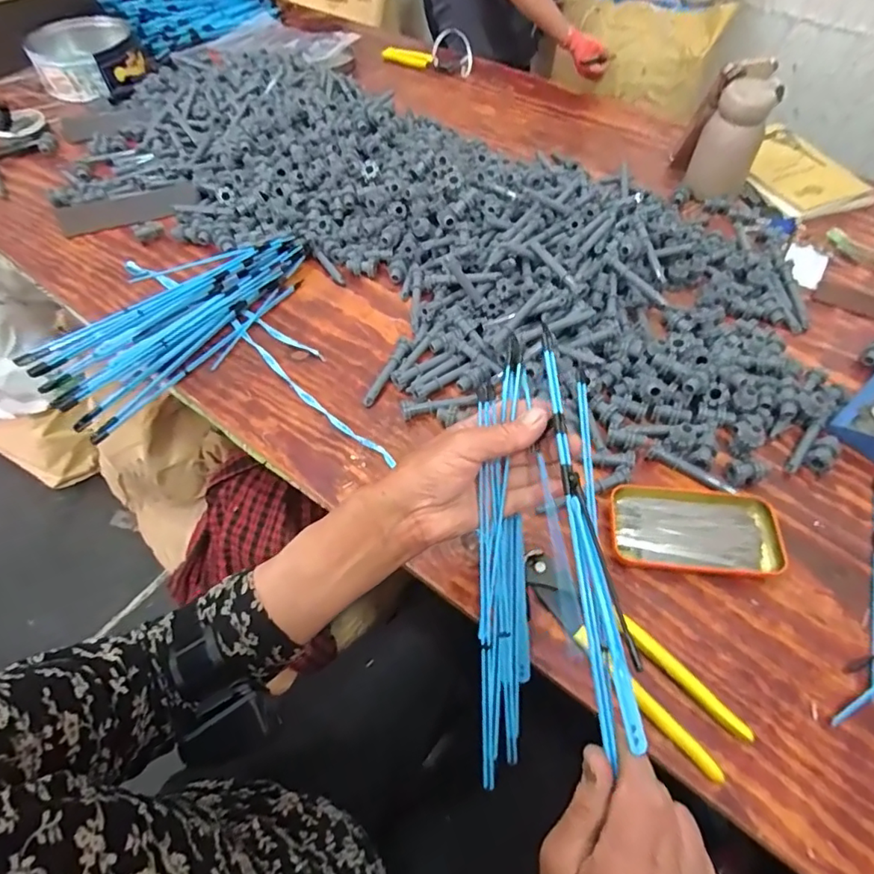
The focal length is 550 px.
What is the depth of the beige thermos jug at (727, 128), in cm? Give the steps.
Edge pixels: (760, 58), (698, 199)
Actual size across the line of sight ≈ 21.8 cm
Size in pixels = √((760 − 698)² + (199 − 58)²) = 154 px
Depth = focal length × actual size ÷ size in pixels = 550 × 21.8 ÷ 154 = 77.9 cm
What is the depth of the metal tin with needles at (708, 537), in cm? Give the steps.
Edge pixels: (609, 524), (782, 539)
Actual size across the line of sight ≈ 15.5 cm
Size in pixels = √((782 − 609)² + (539 − 524)²) = 174 px
Depth = focal length × actual size ÷ size in pixels = 550 × 15.5 ÷ 174 = 49.0 cm
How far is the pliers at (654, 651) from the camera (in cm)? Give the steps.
Edge pixels: (527, 583), (725, 777)
Actual size across the line of sight ≈ 22.1 cm
Size in pixels = √((725 − 527)² + (777 − 583)²) = 277 px
Depth = focal length × actual size ÷ size in pixels = 550 × 22.1 ÷ 277 = 43.9 cm
